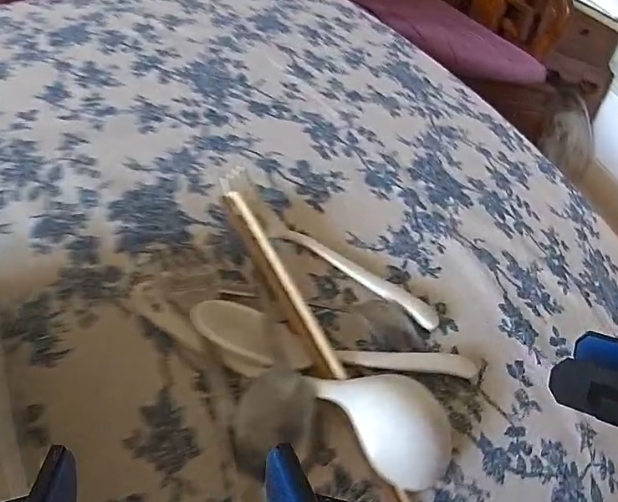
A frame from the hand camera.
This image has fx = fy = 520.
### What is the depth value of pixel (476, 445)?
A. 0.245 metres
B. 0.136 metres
A

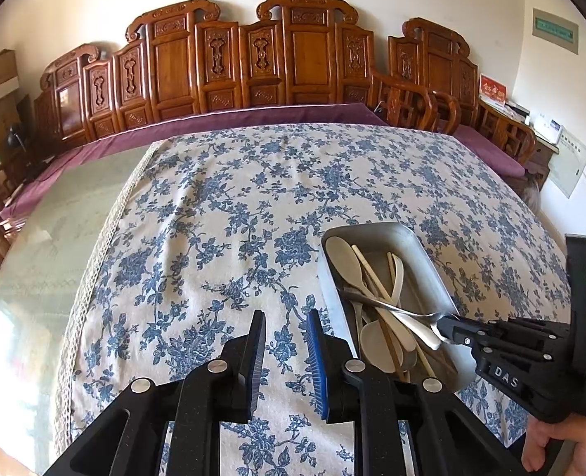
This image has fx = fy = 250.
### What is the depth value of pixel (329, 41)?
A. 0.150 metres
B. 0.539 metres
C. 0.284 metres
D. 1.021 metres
D

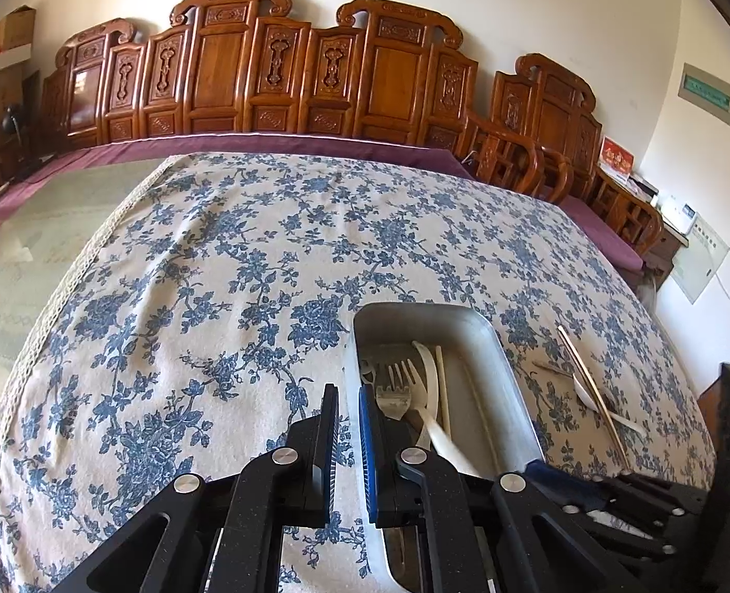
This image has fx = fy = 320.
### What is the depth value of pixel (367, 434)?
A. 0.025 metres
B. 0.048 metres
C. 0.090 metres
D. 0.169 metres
C

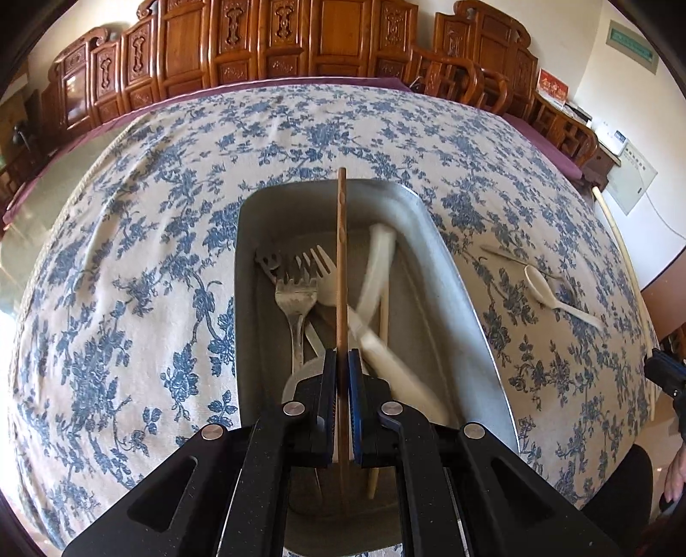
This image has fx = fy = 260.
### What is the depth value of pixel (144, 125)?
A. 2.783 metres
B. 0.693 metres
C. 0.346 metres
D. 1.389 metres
C

